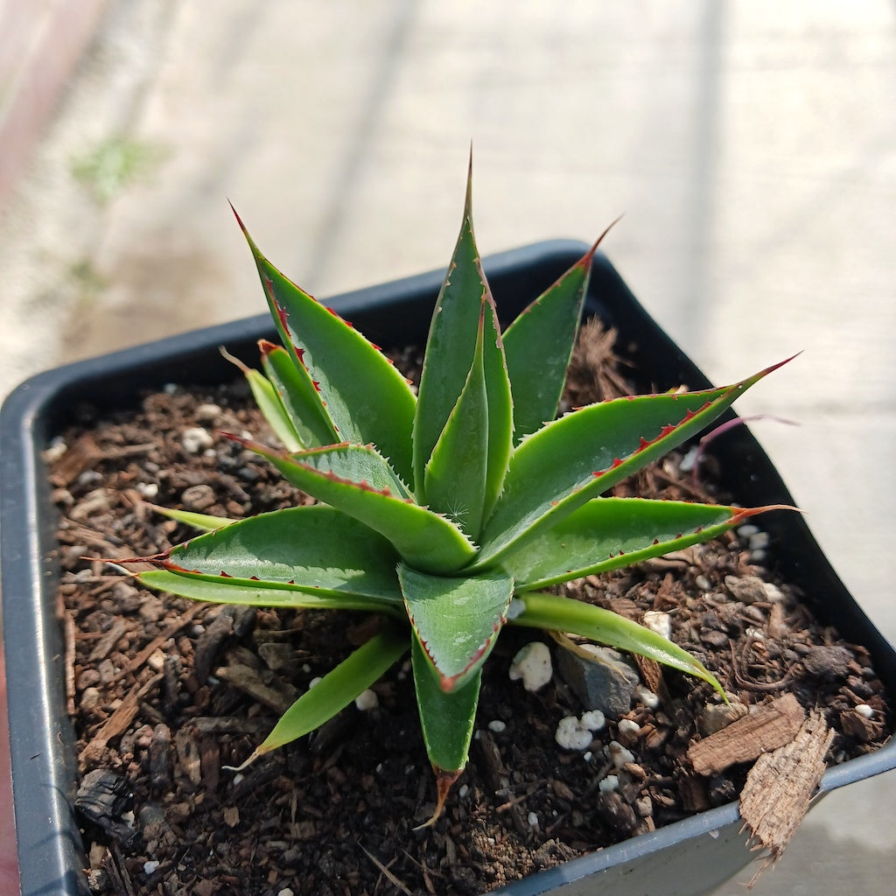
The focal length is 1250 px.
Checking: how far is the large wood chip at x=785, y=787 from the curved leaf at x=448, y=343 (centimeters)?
about 6.1 cm

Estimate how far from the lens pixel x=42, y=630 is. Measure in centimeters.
about 14.9 cm

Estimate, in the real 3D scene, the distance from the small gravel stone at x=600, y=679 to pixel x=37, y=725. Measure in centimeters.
about 6.5 cm

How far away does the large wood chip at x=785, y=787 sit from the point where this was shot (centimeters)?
about 13.7 cm

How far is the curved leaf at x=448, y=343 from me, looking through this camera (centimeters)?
about 13.7 cm

